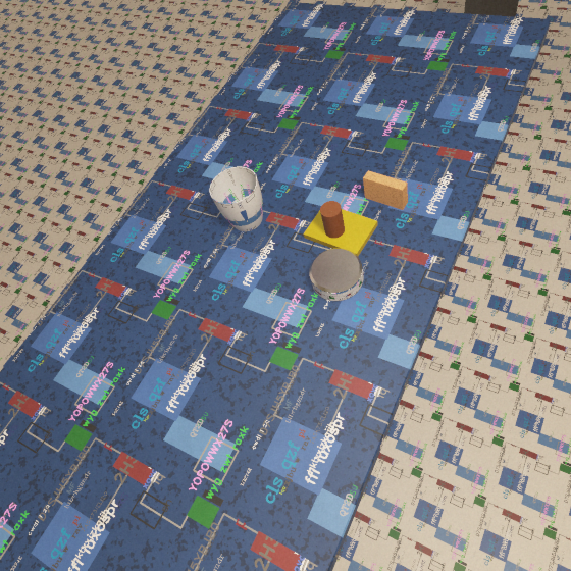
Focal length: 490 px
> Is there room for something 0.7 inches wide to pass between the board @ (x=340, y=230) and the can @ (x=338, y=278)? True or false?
False.
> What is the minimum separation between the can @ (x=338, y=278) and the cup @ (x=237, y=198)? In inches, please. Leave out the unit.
5.6
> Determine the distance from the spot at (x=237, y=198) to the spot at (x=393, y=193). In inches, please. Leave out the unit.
11.3
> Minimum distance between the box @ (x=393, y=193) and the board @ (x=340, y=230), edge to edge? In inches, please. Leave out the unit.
1.8
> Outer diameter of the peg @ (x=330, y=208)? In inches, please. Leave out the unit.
1.4
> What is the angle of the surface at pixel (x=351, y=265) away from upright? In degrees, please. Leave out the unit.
90
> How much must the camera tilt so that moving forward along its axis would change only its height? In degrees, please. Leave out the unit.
34
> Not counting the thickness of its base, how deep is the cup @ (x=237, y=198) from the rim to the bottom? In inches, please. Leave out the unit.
3.6
